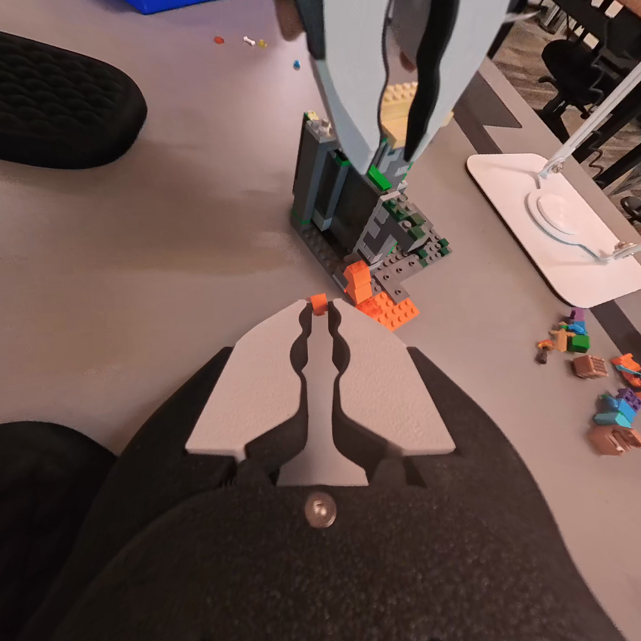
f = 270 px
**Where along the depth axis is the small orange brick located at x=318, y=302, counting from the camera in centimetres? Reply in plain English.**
I'd say 14.1 cm.

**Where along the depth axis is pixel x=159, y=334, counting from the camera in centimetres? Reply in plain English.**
I'd say 17.5 cm.

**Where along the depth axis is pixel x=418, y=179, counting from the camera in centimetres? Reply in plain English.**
I'd say 30.8 cm.

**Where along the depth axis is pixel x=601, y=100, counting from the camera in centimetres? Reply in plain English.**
I'd say 115.9 cm.

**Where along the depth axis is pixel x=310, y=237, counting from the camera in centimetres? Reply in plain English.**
I'd say 23.1 cm.

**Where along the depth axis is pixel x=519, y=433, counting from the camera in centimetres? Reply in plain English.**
I'd say 20.5 cm.

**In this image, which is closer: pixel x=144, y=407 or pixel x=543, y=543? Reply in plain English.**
Pretty sure it's pixel x=543, y=543.

